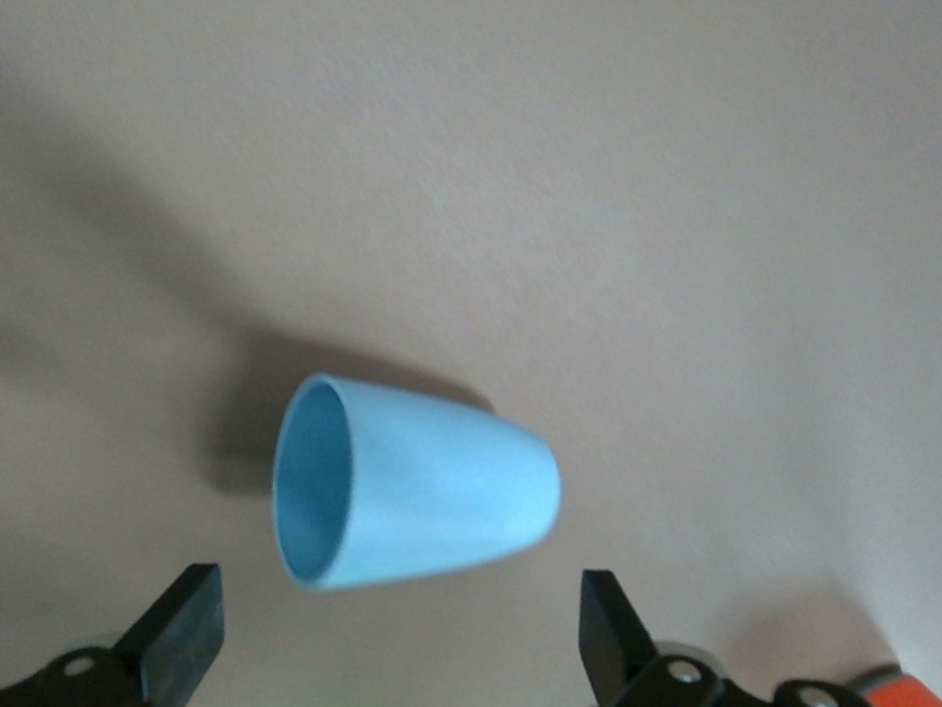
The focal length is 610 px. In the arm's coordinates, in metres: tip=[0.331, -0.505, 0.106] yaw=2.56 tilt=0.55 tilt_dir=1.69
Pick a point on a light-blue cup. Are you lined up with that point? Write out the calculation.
Light-blue cup: at (399, 485)
Spot straight below the gripper: (360, 517)
Gap right in the image ≈ 0.017 m
Gap up in the image ≈ 0.004 m
Image right, in the arm's axes = (cos(yaw), sin(yaw)) = (cos(2.56), sin(2.56)) = (-0.836, 0.549)
Image up, in the arm's axes = (-sin(yaw), cos(yaw)) = (-0.549, -0.836)
Move = gap right · image right + gap up · image up = 0.017 · (-0.836, 0.549) + 0.004 · (-0.549, -0.836) = (-0.016, 0.006) m
Goal = tip + move = (0.331, -0.505) + (-0.016, 0.006) = (0.315, -0.499) m
Distance to move = √((-0.016)² + 0.006²) = 0.017 m
Lined up (within 0.02 m)? 0.017 < 0.02, so yes
